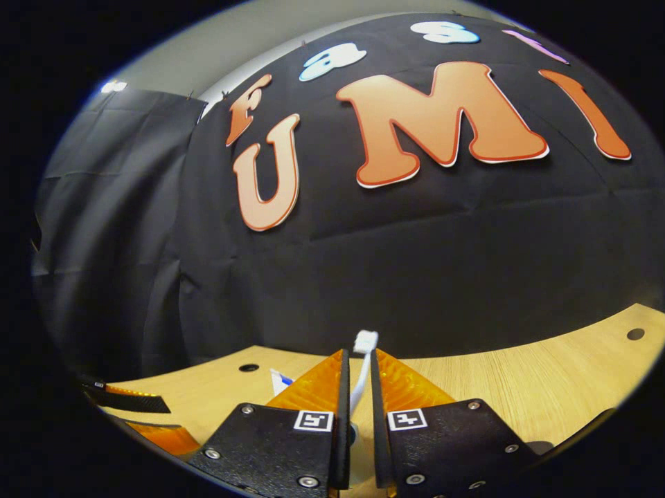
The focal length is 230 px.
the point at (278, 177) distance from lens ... 51 cm
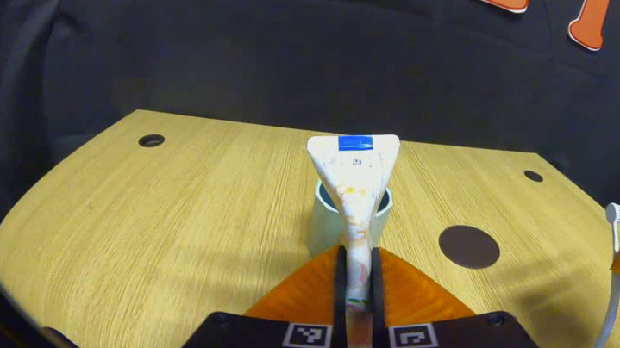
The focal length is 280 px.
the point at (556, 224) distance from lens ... 35 cm
